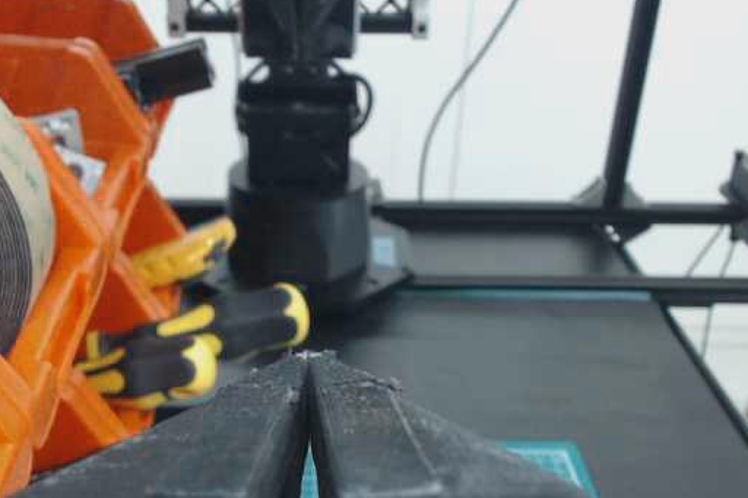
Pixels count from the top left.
Input: wondering how long the screwdriver at 146,373 is
Output: It comes to about 5.9 cm.
Input: How far does the screwdriver at 146,373 lie from the point of view of this shot?
Output: It's roughly 44.3 cm from the lens.
